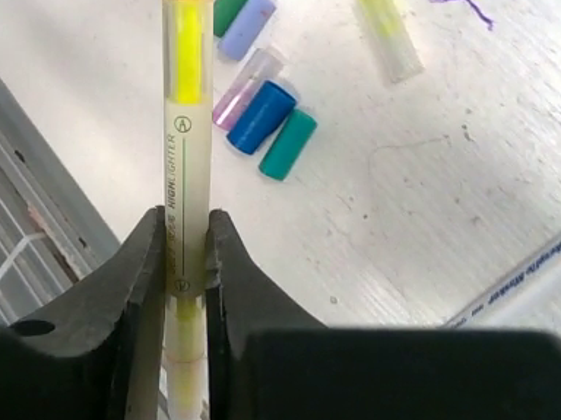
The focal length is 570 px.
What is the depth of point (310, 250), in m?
0.248
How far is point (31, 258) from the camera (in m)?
0.335
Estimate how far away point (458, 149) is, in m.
0.219
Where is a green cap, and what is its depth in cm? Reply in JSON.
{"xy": [298, 127], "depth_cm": 24.2}
